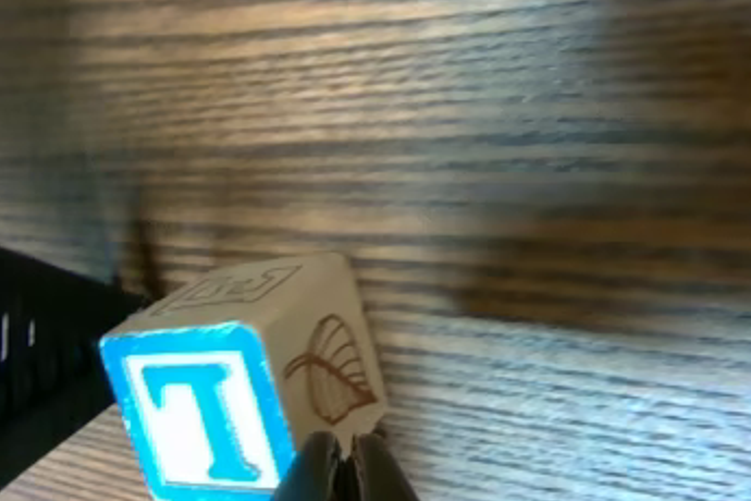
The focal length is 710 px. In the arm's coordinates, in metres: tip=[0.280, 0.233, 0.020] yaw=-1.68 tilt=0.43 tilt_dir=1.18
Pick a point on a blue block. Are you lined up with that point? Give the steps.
Blue block: at (190, 375)
Going straight down, the gripper lands at: (414, 365)
Offset right in the image ~ -0.023 m
Offset up in the image ~ 0.010 m
Image right, in the arm's axes = (cos(yaw), sin(yaw)) = (cos(-1.68), sin(-1.68)) = (-0.109, -0.994)
Image up, in the arm's axes = (-sin(yaw), cos(yaw)) = (0.994, -0.109)
Move = offset right * image right + offset up * image up = -0.023 * (-0.109, -0.994) + 0.010 * (0.994, -0.109) = (0.012, 0.022) m
Target = tip + move = (0.280, 0.233) + (0.012, 0.022) = (0.292, 0.255) m
Length of the move = sqrt(0.012**2 + 0.022**2) = 0.025 m
Lined up (within 0.02 m)? 0.025 >= 0.02, so no
